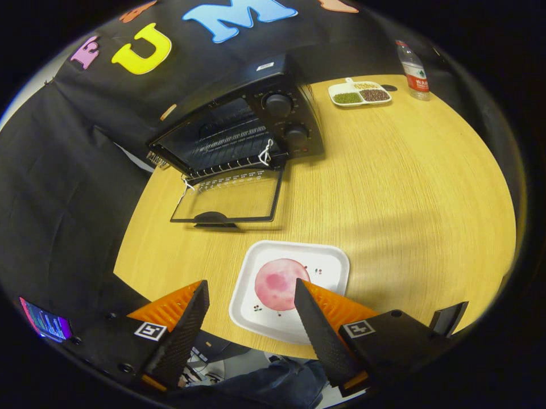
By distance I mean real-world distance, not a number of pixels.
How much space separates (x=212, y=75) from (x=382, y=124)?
2.061 feet

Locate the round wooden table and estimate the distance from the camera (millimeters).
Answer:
[397,182], 247 millimeters

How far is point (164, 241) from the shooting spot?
39.8 cm

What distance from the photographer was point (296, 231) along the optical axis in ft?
0.936

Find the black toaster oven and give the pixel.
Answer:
(249,122)

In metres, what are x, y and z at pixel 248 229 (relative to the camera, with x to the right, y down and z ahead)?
(-0.042, 0.050, 0.319)

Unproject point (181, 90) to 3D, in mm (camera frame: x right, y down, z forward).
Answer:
(-365, -555, 544)

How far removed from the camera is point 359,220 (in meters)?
0.251

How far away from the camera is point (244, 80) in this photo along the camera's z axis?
0.206m

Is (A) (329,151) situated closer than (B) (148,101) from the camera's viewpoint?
Yes

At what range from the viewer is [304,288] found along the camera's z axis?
127mm

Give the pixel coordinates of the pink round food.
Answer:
[277, 283]

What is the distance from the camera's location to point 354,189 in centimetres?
28.0

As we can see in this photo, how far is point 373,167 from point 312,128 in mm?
132

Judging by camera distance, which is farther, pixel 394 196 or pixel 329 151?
pixel 329 151

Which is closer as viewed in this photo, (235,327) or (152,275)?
(235,327)

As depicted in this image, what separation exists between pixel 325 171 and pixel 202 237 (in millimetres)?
282

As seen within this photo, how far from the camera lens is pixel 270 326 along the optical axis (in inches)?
8.11

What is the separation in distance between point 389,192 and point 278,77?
247 mm

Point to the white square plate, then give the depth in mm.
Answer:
(326, 264), 235 mm

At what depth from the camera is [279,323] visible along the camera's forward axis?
0.205 meters
